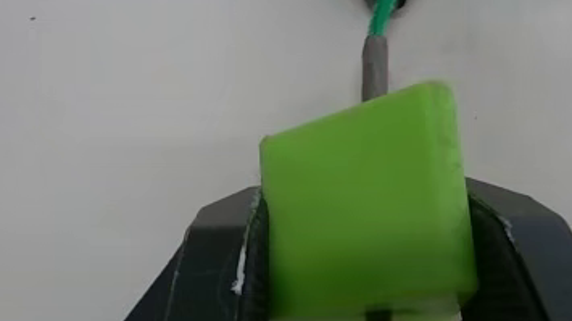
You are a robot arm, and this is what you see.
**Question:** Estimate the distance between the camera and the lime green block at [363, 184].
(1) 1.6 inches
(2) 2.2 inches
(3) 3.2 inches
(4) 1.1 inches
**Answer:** 3

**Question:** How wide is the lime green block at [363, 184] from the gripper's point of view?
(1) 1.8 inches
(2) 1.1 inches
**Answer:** 2

